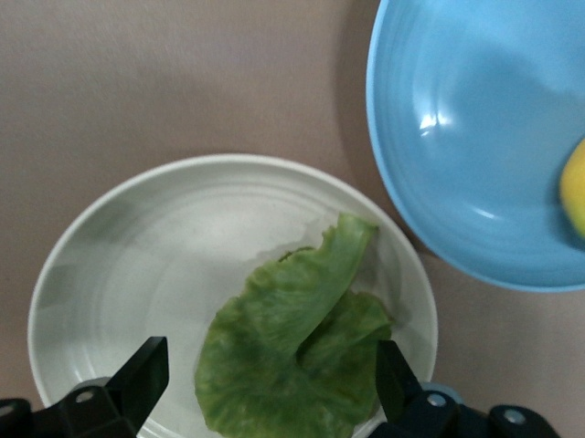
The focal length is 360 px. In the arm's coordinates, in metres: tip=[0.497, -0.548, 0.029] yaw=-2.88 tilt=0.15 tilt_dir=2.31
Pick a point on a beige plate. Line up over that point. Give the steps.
Beige plate: pixel (136, 246)
Where the gripper would land: (272, 346)
Gap right in the picture ≈ -0.066 m
Gap up in the picture ≈ 0.049 m
Picture right, in the arm's axes = (cos(yaw), sin(yaw)) = (cos(-2.88), sin(-2.88)) = (-0.966, -0.259)
Picture up, in the arm's axes = (-sin(yaw), cos(yaw)) = (0.259, -0.966)
Move = gap right * picture right + gap up * picture up = -0.066 * (-0.966, -0.259) + 0.049 * (0.259, -0.966) = (0.076, -0.030) m
New position = tip + move = (0.497, -0.548) + (0.076, -0.030) = (0.573, -0.578) m
Length of the move = sqrt(0.076^2 + (-0.030)^2) = 0.082 m
Lined up already (within 0.02 m)? 0.082 >= 0.02, so no
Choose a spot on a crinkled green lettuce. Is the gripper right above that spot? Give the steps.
Crinkled green lettuce: pixel (292, 365)
Where the gripper would land: (272, 346)
Gap right in the picture ≈ 0.009 m
Gap up in the picture ≈ -0.015 m
Picture right, in the arm's axes = (cos(yaw), sin(yaw)) = (cos(-2.88), sin(-2.88)) = (-0.966, -0.259)
Picture up, in the arm's axes = (-sin(yaw), cos(yaw)) = (0.259, -0.966)
Move = gap right * picture right + gap up * picture up = 0.009 * (-0.966, -0.259) + (-0.015) * (0.259, -0.966) = (-0.013, 0.012) m
New position = tip + move = (0.497, -0.548) + (-0.013, 0.012) = (0.484, -0.536) m
Length of the move = sqrt((-0.013)^2 + 0.012^2) = 0.018 m
Lined up (within 0.02 m)? 0.018 < 0.02, so yes
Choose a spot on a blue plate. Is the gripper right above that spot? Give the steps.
Blue plate: pixel (474, 136)
Where the gripper would land: (272, 346)
Gap right in the picture ≈ 0.102 m
Gap up in the picture ≈ 0.099 m
Picture right, in the arm's axes = (cos(yaw), sin(yaw)) = (cos(-2.88), sin(-2.88)) = (-0.966, -0.259)
Picture up, in the arm's axes = (-sin(yaw), cos(yaw)) = (0.259, -0.966)
Move = gap right * picture right + gap up * picture up = 0.102 * (-0.966, -0.259) + 0.099 * (0.259, -0.966) = (-0.073, -0.122) m
New position = tip + move = (0.497, -0.548) + (-0.073, -0.122) = (0.424, -0.670) m
Length of the move = sqrt((-0.073)^2 + (-0.122)^2) = 0.142 m
Lined up (within 0.02 m)? 0.142 >= 0.02, so no
